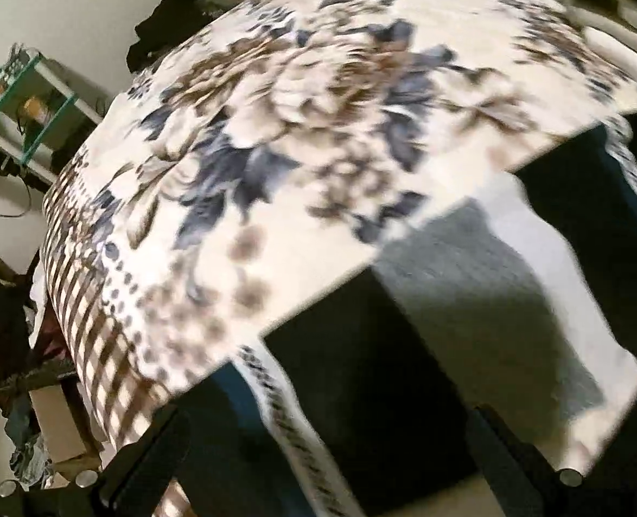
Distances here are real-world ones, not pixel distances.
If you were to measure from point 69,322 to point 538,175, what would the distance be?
1.472 feet

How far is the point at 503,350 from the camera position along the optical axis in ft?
0.512

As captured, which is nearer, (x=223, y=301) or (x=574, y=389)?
(x=574, y=389)

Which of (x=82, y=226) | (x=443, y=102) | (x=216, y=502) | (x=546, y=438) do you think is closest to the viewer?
(x=546, y=438)

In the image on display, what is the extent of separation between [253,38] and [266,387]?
43.3 cm

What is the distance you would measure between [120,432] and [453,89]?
0.395m

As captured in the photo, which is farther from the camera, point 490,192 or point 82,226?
point 82,226

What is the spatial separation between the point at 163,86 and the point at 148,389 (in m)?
0.415

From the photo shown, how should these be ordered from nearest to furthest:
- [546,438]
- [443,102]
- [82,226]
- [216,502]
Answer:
1. [546,438]
2. [216,502]
3. [443,102]
4. [82,226]

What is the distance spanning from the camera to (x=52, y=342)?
783mm

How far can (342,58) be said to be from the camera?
0.964 feet

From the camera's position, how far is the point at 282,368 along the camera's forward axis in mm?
188

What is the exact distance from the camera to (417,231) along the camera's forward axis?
20.1 cm

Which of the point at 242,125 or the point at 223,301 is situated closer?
the point at 223,301

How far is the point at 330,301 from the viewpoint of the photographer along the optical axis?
19.7cm

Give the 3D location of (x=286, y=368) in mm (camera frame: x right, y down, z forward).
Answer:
(-19, 64, 187)

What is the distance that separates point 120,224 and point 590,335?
398mm

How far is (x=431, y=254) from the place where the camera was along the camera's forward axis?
0.632 ft

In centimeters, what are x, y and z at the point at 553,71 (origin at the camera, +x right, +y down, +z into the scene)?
(22.4, -19.7, 22.7)

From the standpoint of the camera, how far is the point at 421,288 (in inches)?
7.32

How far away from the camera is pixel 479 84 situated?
9.38 inches

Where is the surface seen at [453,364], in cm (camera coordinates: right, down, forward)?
(7.3, 5.5, 16.2)

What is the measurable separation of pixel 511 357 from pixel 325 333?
0.108m
